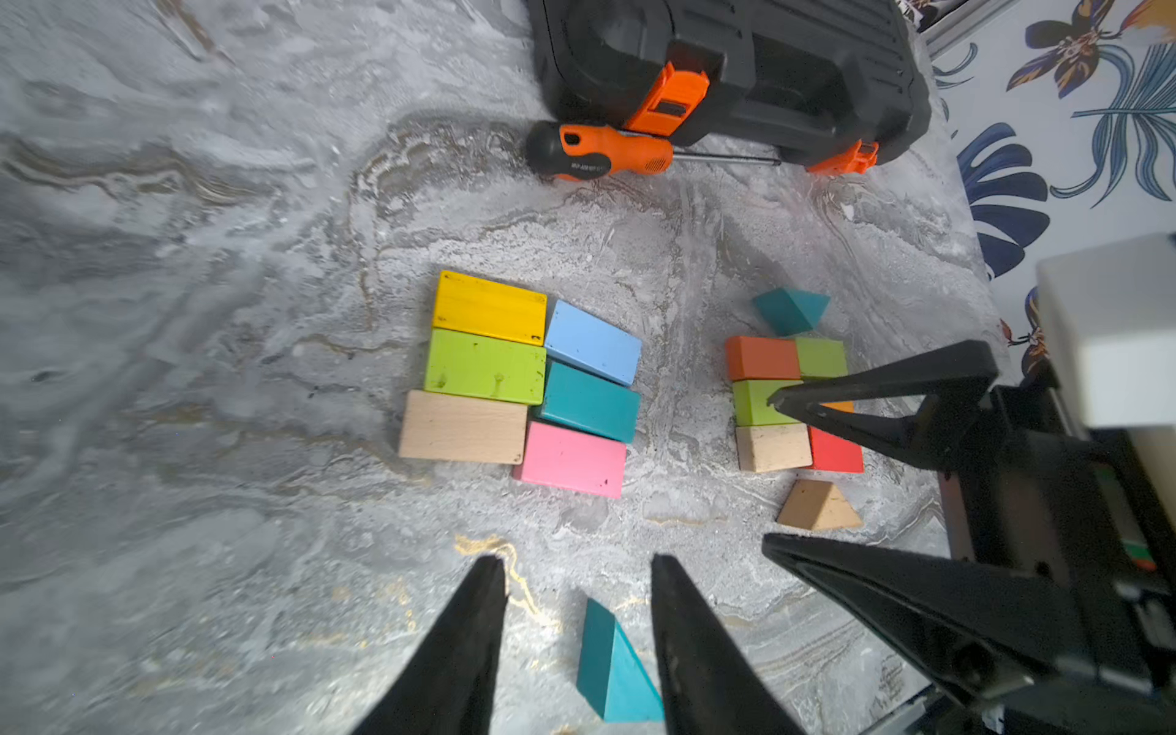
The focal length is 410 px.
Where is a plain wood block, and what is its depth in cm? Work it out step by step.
Location: (455, 427)
Edge pixels: (403, 423), (525, 436)
Size in pixels = sqrt((525 - 403)^2 + (436 - 423)^2) = 123 px
Actual size: about 4.9 cm
Depth = focal length * actual size / size in pixels = 410 * 4.9 / 123 = 16.3 cm
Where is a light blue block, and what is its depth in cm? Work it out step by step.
Location: (598, 348)
Edge pixels: (584, 370), (602, 321)
Size in pixels = sqrt((602 - 584)^2 + (370 - 321)^2) = 52 px
Actual size: about 2.5 cm
Depth = focal length * actual size / size in pixels = 410 * 2.5 / 52 = 19.7 cm
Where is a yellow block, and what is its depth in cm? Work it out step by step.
Location: (479, 307)
Edge pixels: (437, 298), (545, 318)
Size in pixels = sqrt((545 - 437)^2 + (318 - 298)^2) = 110 px
Actual size: about 4.8 cm
Depth = focal length * actual size / size in pixels = 410 * 4.8 / 110 = 17.9 cm
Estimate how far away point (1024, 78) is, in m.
0.54
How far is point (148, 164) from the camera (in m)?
0.14
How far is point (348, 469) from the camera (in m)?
0.16
